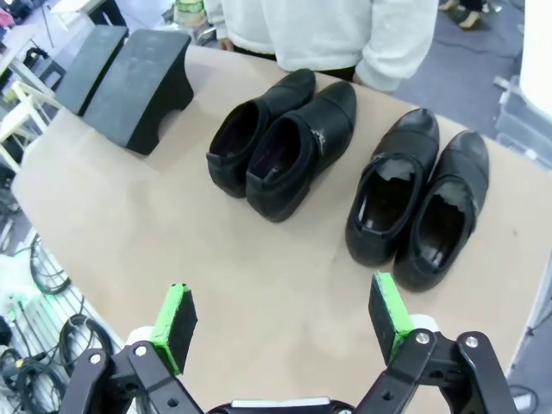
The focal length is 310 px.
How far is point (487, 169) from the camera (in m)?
0.39
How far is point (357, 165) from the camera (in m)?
0.47
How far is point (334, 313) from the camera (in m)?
0.40
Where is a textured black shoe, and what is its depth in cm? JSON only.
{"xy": [311, 135], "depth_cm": 40.5}
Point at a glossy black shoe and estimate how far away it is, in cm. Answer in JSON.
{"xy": [445, 219], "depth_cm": 37.8}
